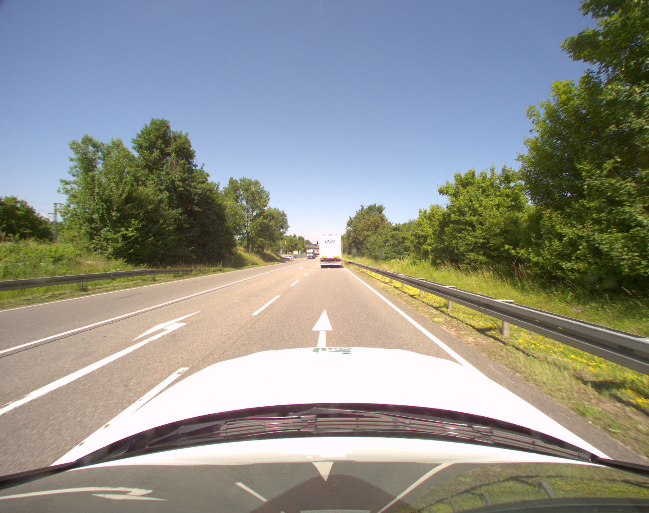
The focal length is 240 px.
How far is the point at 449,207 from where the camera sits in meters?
12.2

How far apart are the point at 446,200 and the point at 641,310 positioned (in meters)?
10.9

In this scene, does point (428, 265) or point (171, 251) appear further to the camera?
point (171, 251)

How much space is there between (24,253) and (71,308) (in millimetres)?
8905

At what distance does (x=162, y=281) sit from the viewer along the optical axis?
14339 millimetres

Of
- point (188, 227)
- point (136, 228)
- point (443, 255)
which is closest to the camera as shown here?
point (443, 255)

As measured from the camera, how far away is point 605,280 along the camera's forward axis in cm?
563

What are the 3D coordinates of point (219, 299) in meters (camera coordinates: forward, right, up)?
(8.53, -3.84, -1.54)

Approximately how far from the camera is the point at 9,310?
703 cm

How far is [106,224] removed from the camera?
16.1 meters

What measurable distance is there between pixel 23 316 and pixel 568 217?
1451 cm

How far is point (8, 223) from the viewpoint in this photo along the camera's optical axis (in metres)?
42.0

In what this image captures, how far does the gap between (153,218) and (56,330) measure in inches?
654

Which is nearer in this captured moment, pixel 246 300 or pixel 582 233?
pixel 582 233

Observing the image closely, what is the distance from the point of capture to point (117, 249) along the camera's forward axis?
16.4 meters

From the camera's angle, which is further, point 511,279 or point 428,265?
point 428,265

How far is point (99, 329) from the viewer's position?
17.0 ft

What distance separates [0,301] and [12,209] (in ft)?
183

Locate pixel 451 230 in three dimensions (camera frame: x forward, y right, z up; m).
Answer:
(12.66, 6.36, 1.27)

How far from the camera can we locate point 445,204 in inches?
588

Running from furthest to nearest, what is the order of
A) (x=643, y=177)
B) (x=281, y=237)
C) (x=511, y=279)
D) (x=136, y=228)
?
(x=281, y=237) > (x=136, y=228) > (x=511, y=279) > (x=643, y=177)

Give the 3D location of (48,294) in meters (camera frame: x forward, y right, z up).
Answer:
(8.89, -10.29, -1.43)

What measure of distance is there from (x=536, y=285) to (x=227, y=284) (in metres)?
13.2
